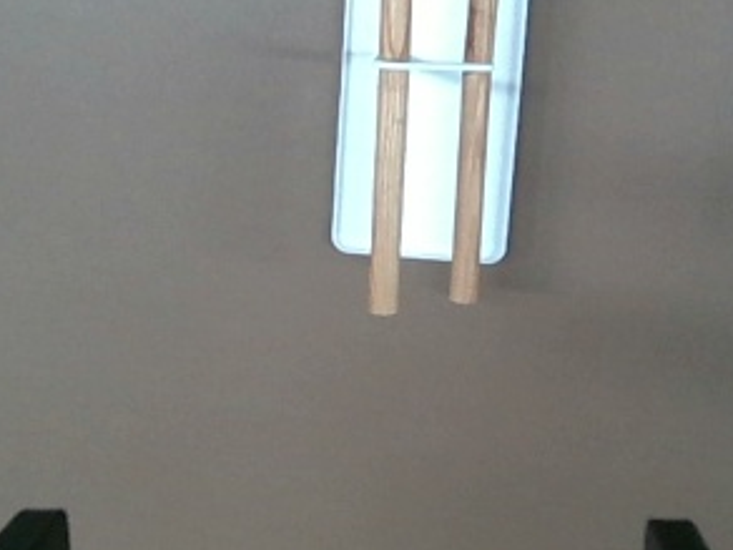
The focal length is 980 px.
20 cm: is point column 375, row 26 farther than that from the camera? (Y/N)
Y
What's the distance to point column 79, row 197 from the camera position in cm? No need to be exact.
61 cm
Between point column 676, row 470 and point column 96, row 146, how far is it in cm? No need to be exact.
41 cm
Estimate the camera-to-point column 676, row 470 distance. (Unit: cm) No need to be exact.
62 cm
